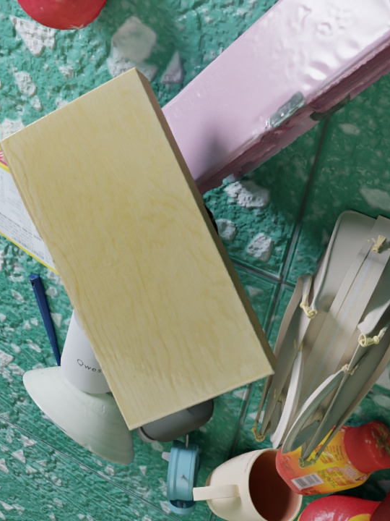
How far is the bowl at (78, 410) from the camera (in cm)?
84.5
